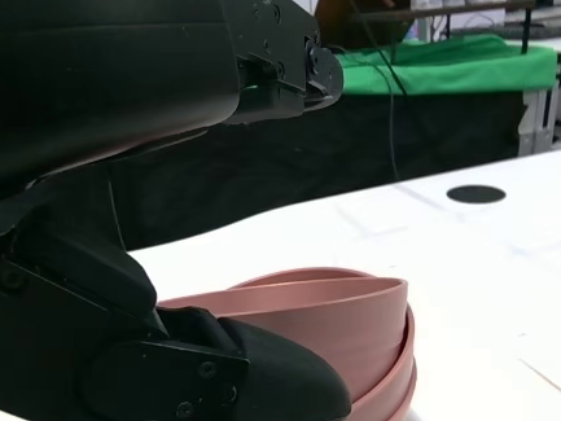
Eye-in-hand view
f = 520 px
From where this photo was taken, how far away is the surface at (359,18)? (in centimeters) Return JSON.
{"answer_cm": 104.5}

How far is the surface at (245,257) from where the picture was taken? (in centimeters) Return JSON.
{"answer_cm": 46.1}

I'm wondering how far the surface at (171,31) is from the surface at (460,281). (in centimeters) Return JSON.
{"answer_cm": 34.8}

The surface at (112,338) is how far from the camera? (in centimeters) Return JSON.
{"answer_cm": 9.2}

What is the depth value of the surface at (460,281)? (in centimeters) Return JSON.
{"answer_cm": 38.6}

Which is farther away in this picture, the surface at (153,176) or the surface at (172,367)? Return JSON.
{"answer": "surface at (153,176)"}

I'd like the distance from the camera to the surface at (171,31). (in centimeters) Return JSON.
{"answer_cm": 8.2}

How much is the distance from the surface at (245,257) to the surface at (172,367)? (in centimeters) Return JSON.
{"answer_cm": 36.4}

